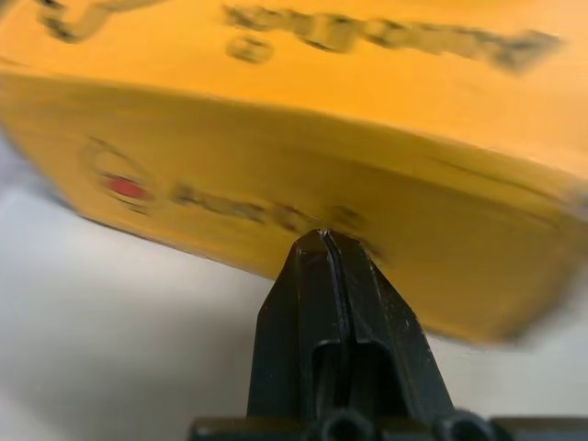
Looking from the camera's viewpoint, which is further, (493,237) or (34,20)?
(34,20)

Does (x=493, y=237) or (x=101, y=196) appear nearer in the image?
(x=493, y=237)

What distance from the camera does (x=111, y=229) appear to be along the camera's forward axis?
0.448 feet

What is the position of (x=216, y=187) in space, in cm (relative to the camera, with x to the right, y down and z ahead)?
(-2.0, -0.9, 9.5)

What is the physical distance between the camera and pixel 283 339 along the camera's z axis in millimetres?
64

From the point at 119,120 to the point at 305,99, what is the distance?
0.047m

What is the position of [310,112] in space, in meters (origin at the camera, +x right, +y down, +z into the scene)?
(0.003, -0.021, 0.071)

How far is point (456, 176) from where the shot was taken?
6.5 centimetres

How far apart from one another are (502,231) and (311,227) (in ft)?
0.142

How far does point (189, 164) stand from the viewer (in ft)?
0.301

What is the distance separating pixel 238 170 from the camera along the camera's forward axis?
87mm

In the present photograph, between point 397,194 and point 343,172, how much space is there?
0.039 feet

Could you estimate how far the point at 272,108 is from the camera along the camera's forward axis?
72 millimetres

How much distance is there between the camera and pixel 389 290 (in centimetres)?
7.2

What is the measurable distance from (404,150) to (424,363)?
37 millimetres

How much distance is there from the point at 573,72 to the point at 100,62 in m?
0.101

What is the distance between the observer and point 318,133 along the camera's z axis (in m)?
0.072

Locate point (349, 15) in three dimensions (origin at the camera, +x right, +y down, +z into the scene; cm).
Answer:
(1.3, -4.8, 8.4)

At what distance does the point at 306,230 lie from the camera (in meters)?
0.095

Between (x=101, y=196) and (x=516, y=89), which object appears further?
(x=101, y=196)

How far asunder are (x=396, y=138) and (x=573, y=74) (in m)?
0.037
